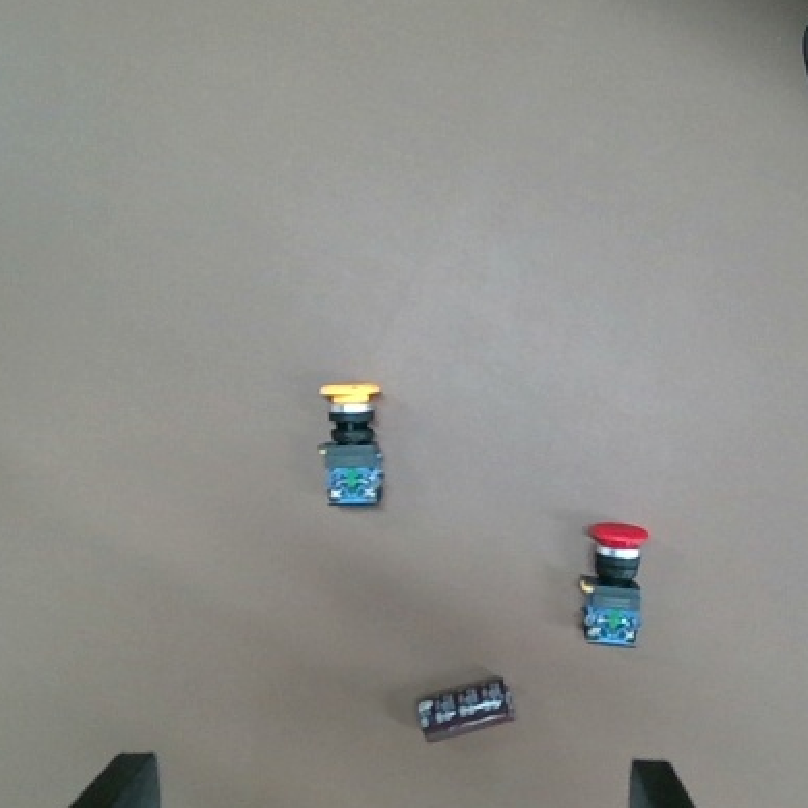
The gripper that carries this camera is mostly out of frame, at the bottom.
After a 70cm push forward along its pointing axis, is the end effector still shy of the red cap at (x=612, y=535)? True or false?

false

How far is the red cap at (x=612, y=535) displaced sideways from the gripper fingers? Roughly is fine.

right 5in

